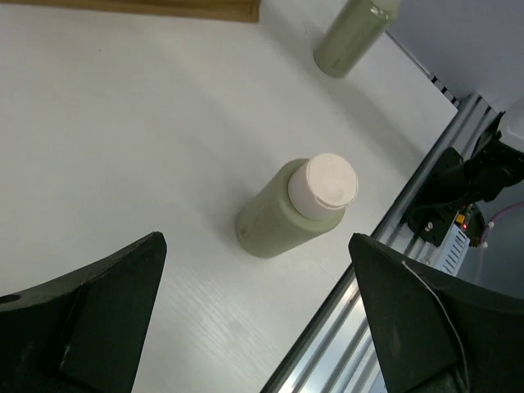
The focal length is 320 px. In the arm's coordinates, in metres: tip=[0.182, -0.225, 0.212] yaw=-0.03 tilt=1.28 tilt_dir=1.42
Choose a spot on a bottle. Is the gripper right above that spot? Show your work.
Bottle: pixel (300, 205)
Spot straight below the gripper: (186, 289)
Offset right in the picture ≈ 0.062 m
Offset up in the picture ≈ 0.054 m
Picture right, in the arm's axes = (cos(yaw), sin(yaw)) = (cos(-0.03), sin(-0.03)) = (1.000, -0.030)
Picture up, in the arm's axes = (-sin(yaw), cos(yaw)) = (0.030, 1.000)
Move = offset right · picture right + offset up · picture up = 0.062 · (1.000, -0.030) + 0.054 · (0.030, 1.000) = (0.064, 0.052) m
New position = tip + move = (0.182, -0.225) + (0.064, 0.052) = (0.246, -0.173) m
Distance to move = √(0.064² + 0.052²) = 0.082 m
Lined up (within 0.02 m)? 0.082 ≥ 0.02, so no
